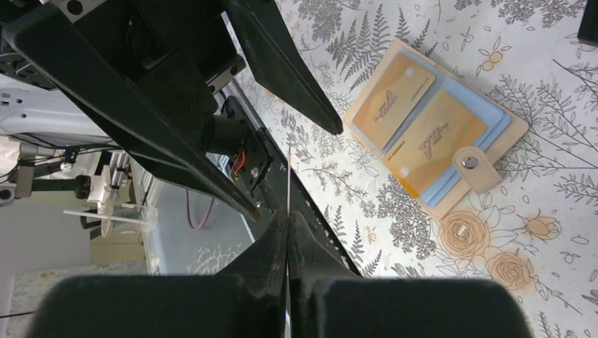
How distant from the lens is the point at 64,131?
0.44 m

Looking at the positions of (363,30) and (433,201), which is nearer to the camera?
(433,201)

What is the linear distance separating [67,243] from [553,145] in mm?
2095

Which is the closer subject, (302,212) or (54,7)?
(54,7)

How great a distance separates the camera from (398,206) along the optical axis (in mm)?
326

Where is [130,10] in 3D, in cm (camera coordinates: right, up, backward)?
(-8.0, 7.5, -15.6)

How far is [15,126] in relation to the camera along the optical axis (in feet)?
1.32

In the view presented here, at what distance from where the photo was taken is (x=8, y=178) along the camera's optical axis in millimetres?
757

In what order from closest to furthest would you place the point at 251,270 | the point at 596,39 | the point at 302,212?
the point at 251,270 < the point at 596,39 < the point at 302,212

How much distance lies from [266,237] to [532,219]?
0.733 feet

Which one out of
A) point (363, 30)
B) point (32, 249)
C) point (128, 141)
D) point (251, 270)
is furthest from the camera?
point (32, 249)

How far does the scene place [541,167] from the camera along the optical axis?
240mm

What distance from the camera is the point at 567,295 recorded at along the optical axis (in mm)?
220

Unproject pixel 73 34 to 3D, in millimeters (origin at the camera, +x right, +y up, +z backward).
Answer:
(-87, 52, -127)

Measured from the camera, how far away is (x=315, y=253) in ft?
0.30

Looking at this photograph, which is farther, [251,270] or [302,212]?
[302,212]

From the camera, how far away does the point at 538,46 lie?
0.25 metres

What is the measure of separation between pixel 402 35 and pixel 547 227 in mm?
222

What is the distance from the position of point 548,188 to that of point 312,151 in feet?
0.84

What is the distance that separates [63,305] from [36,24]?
0.433 ft

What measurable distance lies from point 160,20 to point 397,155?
0.23 meters

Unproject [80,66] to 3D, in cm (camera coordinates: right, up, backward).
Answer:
(-8.7, 4.1, -13.0)

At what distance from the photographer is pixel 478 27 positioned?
28.8 centimetres
